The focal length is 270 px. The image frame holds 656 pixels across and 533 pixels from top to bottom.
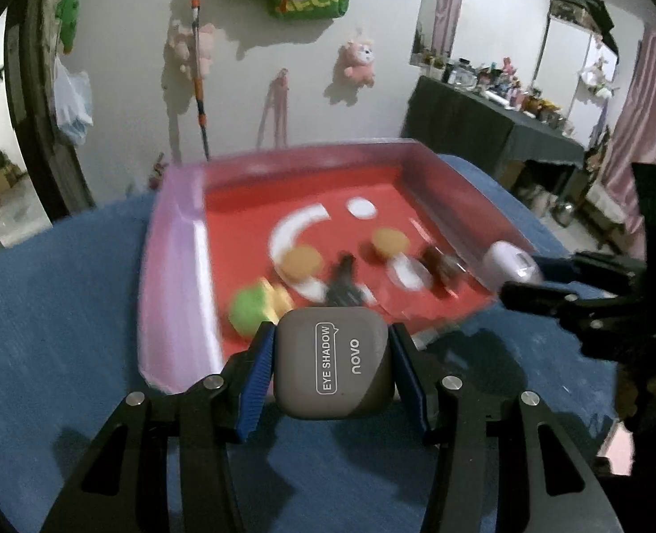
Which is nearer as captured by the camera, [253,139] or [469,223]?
[469,223]

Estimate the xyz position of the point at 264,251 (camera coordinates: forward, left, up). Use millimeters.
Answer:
(266, 62, 15)

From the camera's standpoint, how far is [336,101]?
4.008 feet

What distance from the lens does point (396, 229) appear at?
0.279 meters

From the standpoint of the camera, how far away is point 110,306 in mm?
202

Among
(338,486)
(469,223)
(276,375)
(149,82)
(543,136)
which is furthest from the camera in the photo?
(543,136)

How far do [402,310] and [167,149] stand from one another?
1320 millimetres

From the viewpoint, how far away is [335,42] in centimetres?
96.8

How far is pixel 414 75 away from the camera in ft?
4.001

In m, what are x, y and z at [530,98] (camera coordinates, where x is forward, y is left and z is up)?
(1.136, -1.289, 1.058)

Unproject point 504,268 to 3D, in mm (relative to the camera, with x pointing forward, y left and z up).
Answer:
(149, -112, -2)

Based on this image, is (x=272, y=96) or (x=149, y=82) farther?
(x=272, y=96)

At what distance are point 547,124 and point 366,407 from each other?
207.5cm

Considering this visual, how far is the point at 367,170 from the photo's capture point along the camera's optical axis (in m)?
0.331

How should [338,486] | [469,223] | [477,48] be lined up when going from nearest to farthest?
[338,486] < [469,223] < [477,48]

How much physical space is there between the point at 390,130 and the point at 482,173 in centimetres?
118.1

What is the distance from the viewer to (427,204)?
0.337 metres

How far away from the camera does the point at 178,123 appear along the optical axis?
100.0 centimetres

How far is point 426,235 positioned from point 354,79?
3.715ft

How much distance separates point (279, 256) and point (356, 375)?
16.1cm

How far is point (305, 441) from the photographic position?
15.7cm

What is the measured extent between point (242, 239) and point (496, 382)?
27.9 centimetres

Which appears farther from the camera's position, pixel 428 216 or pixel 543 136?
pixel 543 136
